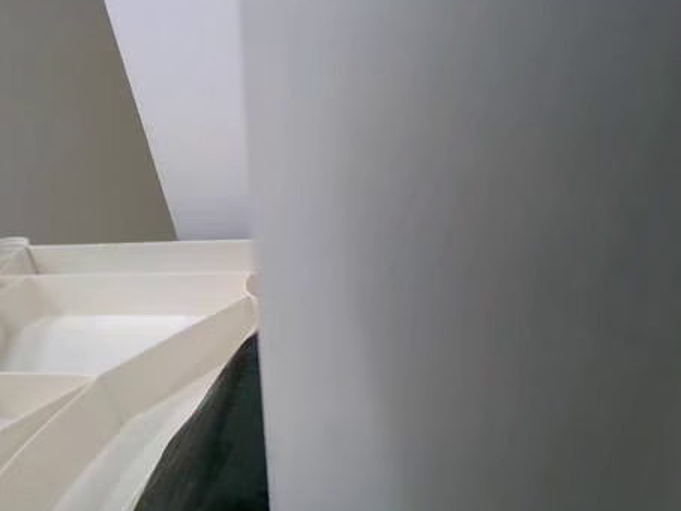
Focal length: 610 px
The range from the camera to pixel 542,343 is 2.1 inches.
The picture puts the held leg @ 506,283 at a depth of 2.0 inches.
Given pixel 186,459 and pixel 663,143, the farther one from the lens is pixel 186,459.
